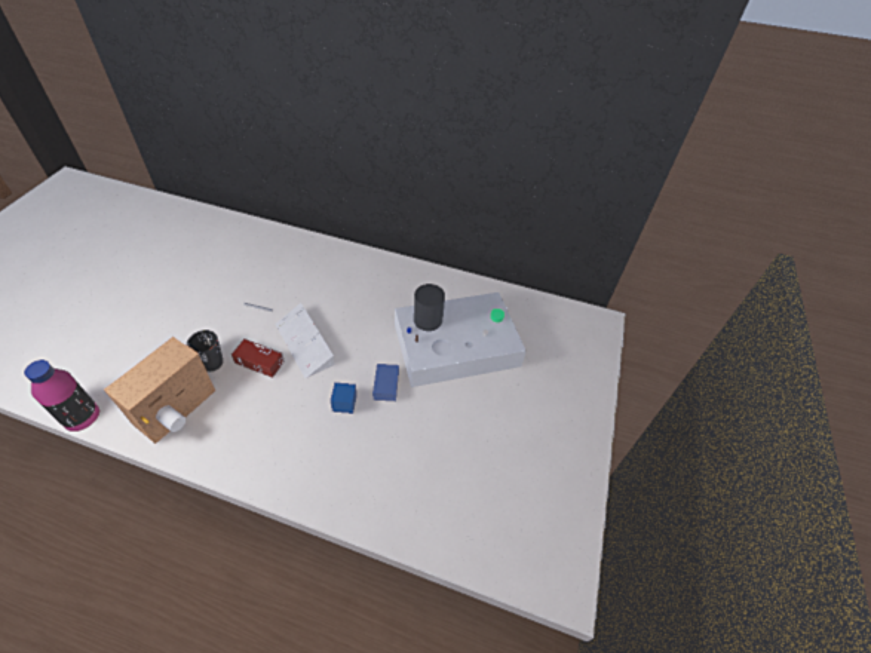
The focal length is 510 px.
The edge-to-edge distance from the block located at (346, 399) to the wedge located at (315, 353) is 5cm.
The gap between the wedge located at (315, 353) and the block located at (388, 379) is 7cm.
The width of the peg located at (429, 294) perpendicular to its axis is 5cm.
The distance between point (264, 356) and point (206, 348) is 10cm.
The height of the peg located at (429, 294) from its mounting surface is 6cm.
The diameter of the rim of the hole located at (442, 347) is 3cm.
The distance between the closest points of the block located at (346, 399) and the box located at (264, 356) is 11cm.
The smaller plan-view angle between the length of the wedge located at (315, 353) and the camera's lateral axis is 57 deg.
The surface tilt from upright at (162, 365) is 90 deg.
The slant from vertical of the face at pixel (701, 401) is 0 deg.
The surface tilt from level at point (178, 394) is 90 deg.
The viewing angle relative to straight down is 39 deg.
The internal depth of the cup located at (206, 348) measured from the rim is 6cm.
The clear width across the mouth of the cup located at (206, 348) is 4cm.
